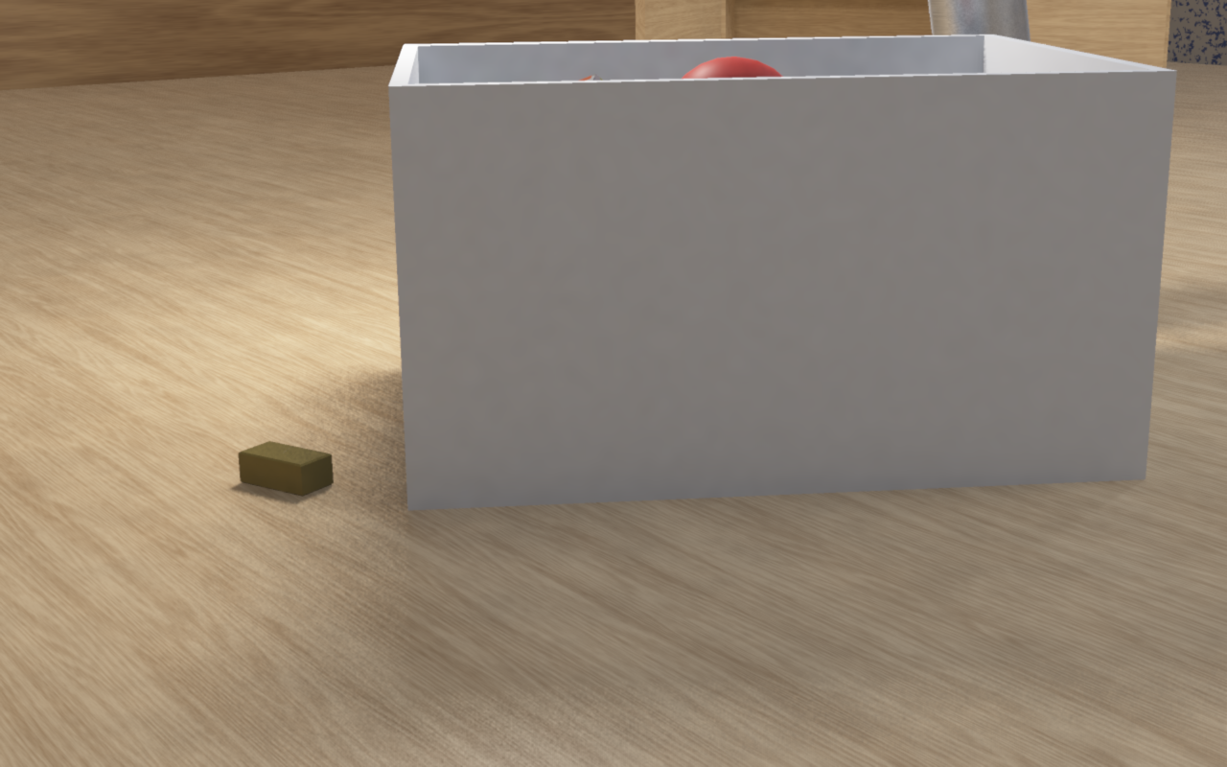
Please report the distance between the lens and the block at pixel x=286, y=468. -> about 90.4 cm
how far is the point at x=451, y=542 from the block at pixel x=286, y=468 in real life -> about 12.3 cm
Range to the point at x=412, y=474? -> about 87.4 cm
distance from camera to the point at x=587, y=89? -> about 83.1 cm
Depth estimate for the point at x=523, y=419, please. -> about 87.2 cm
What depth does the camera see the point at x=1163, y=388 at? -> about 109.1 cm
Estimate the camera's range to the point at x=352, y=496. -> about 90.3 cm
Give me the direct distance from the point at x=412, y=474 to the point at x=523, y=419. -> about 6.5 cm
